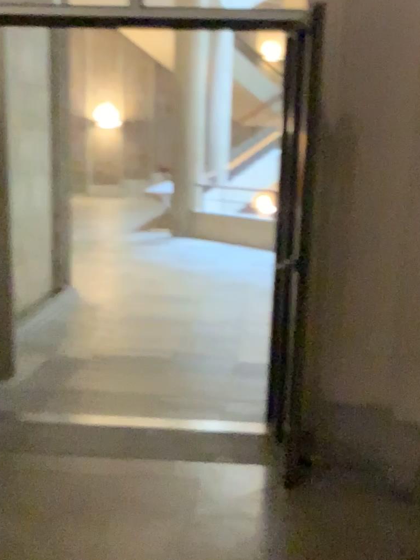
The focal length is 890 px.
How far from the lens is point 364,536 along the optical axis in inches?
138

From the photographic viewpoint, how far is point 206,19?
4662 millimetres

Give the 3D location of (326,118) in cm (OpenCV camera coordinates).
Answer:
(54, -74, 413)

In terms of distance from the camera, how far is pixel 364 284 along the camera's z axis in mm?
4122

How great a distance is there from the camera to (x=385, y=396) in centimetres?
409

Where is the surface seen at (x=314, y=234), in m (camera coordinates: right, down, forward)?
(0.49, -0.21, 4.23)

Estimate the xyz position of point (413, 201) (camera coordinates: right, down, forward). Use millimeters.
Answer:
(888, -339, 3901)

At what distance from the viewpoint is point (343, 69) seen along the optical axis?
4.07m

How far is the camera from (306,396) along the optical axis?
4.40 metres

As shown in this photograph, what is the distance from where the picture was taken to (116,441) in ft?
14.9

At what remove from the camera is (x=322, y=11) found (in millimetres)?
4087

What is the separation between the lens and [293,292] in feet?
13.8
